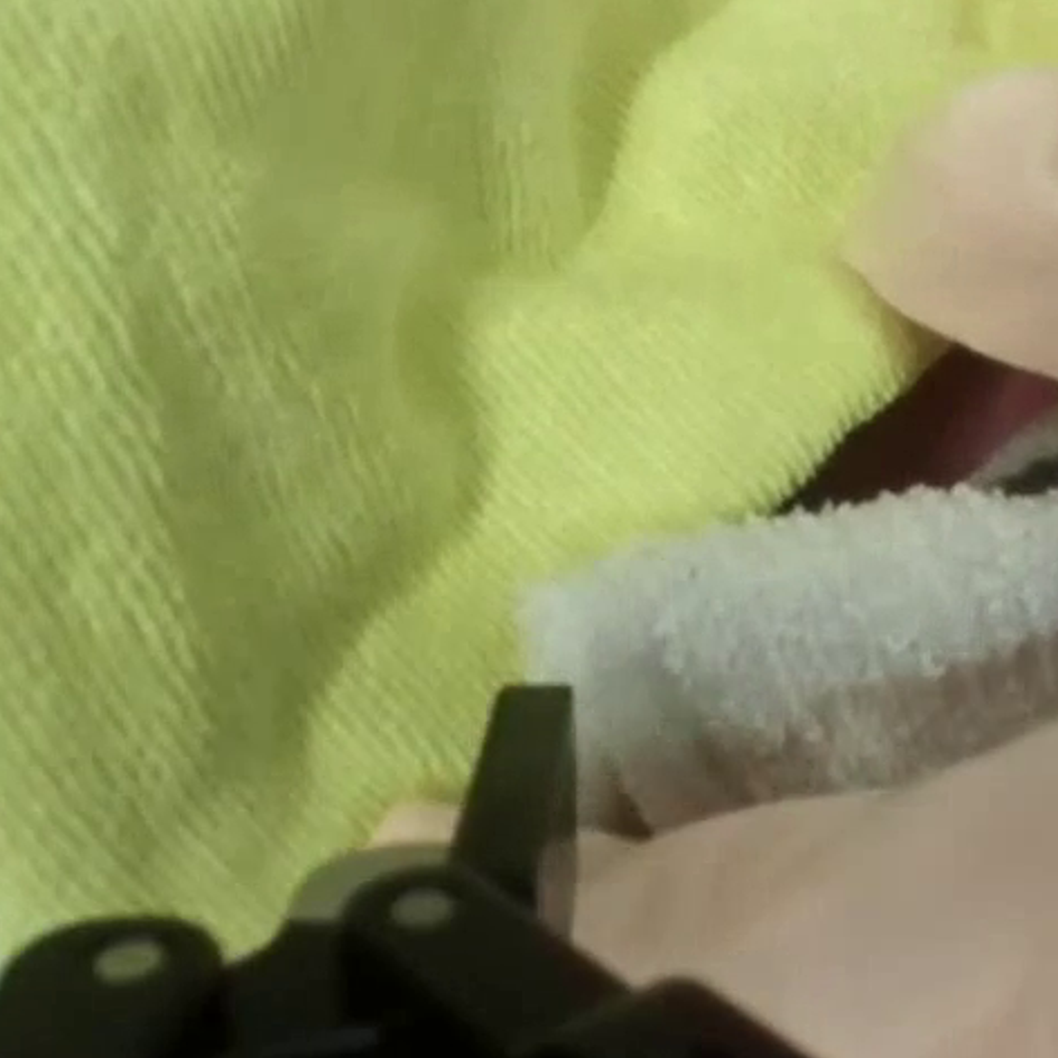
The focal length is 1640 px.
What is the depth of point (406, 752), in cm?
16.6
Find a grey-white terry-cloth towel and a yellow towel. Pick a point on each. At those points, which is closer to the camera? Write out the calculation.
Grey-white terry-cloth towel: pixel (826, 648), depth ≈ 17.1 cm
Yellow towel: pixel (317, 54), depth ≈ 14.7 cm
Compare the depths: 14.7 < 17.1
Closer to the camera: yellow towel
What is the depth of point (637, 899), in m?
0.166
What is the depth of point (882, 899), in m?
0.165
